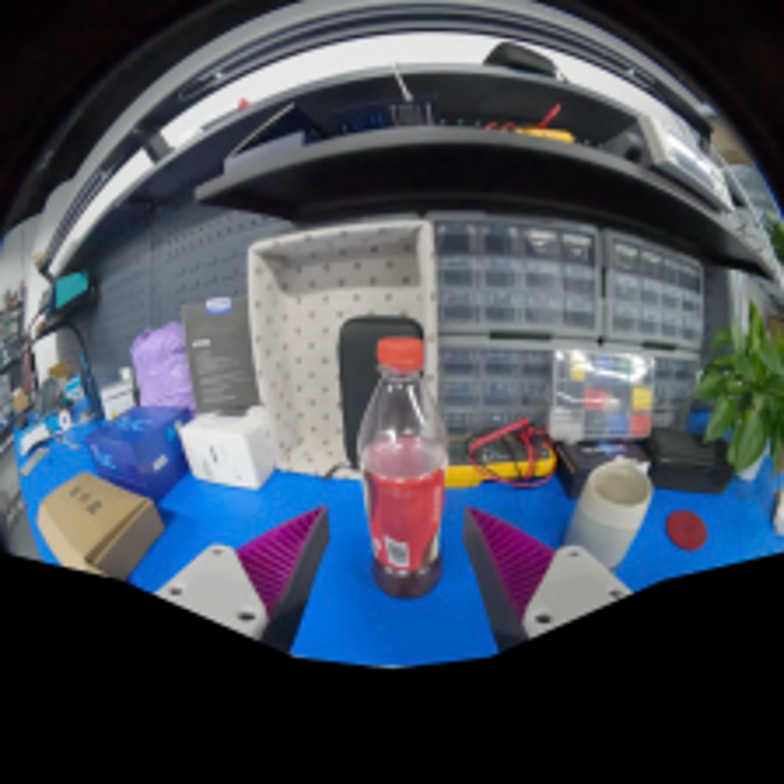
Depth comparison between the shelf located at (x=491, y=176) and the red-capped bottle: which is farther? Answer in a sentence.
When the shelf and the red-capped bottle are compared by camera distance, the farther is the shelf.
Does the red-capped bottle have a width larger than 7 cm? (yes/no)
No.
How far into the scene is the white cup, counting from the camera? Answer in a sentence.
From where the picture was taken, the white cup is about 20.8 cm away.
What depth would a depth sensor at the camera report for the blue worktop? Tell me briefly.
The blue worktop sits 22.7 cm from the camera.
